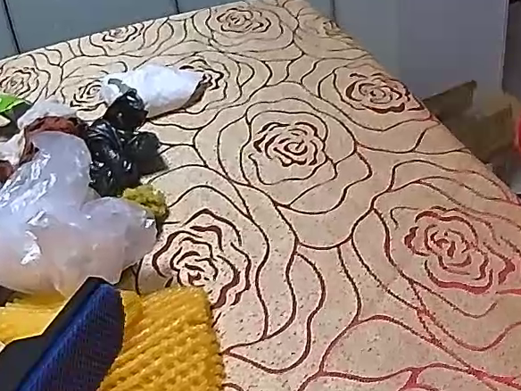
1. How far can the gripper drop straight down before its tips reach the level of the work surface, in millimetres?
122
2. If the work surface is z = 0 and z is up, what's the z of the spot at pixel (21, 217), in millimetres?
78
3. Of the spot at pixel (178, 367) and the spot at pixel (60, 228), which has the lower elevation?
spot at pixel (178, 367)
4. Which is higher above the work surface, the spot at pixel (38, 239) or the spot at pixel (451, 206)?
spot at pixel (38, 239)
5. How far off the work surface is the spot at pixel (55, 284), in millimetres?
47
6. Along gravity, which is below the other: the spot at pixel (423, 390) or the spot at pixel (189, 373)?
spot at pixel (423, 390)
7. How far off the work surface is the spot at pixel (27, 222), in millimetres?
77
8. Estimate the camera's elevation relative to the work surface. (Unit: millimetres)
223
